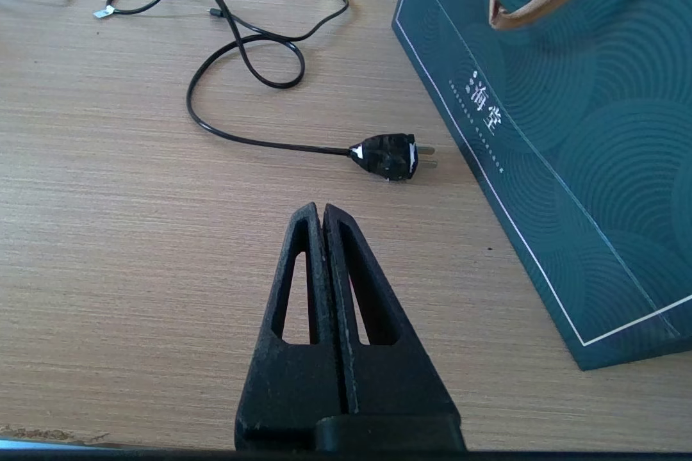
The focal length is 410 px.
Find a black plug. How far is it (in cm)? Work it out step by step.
Pixel: (385, 154)
Endpoints: (393, 134), (393, 180)
Size in the image = 180 - 134 = 46 px
Real size ≈ 3.0 cm
Distance = focal length · real size / size in the image = 410 · 3.0 / 46 = 26.7 cm
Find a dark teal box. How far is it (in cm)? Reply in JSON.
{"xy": [562, 93], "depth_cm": 20.5}
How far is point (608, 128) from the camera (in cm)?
18.4
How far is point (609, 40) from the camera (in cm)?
17.7
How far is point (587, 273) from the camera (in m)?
0.206
